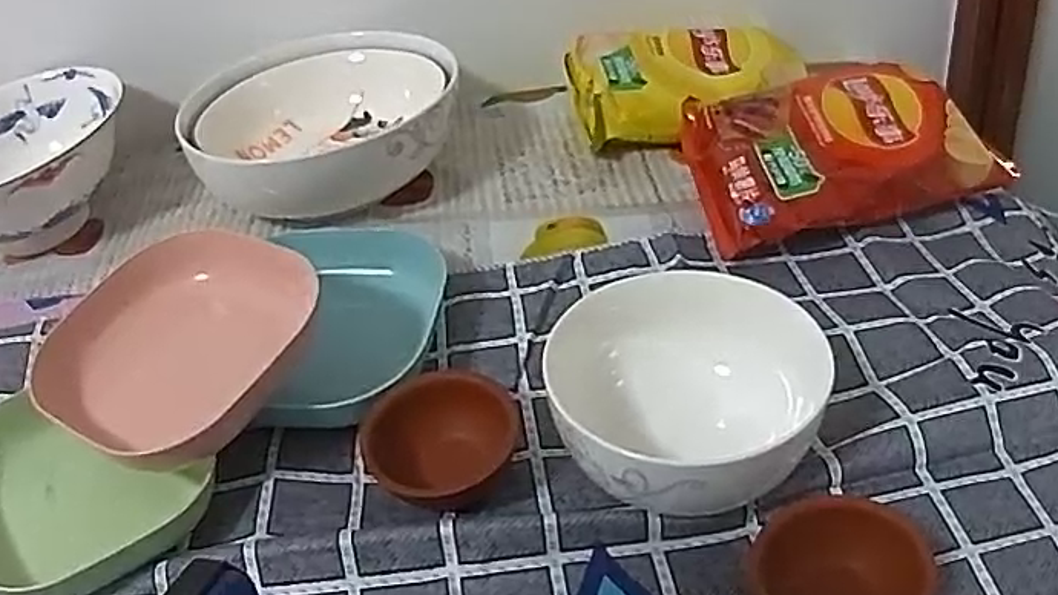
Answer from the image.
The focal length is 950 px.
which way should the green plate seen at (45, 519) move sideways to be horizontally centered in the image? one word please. right
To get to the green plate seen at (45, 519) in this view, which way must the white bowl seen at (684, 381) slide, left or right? left
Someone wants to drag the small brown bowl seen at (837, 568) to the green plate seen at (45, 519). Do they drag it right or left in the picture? left
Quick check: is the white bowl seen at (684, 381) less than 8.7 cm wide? no
